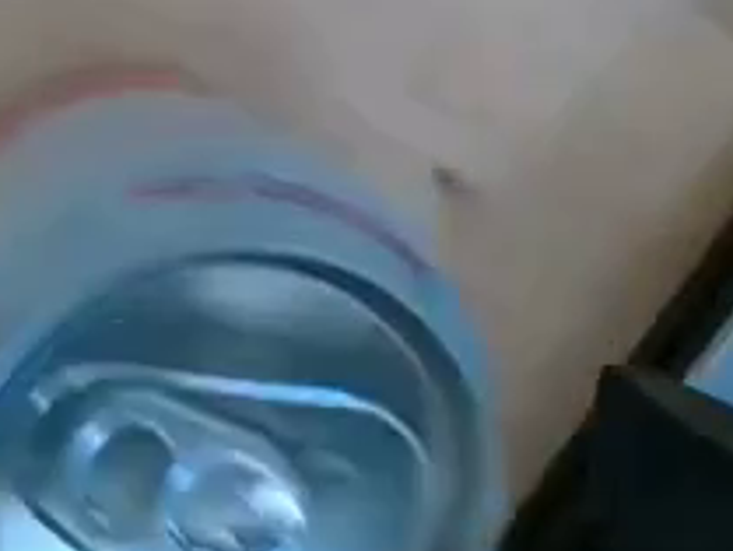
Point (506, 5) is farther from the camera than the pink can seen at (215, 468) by twelve centimetres.
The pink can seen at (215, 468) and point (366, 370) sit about two centimetres from each other.
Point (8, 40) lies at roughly twenty-one centimetres from the camera.
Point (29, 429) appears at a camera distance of ten centimetres.
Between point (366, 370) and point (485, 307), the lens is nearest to point (366, 370).
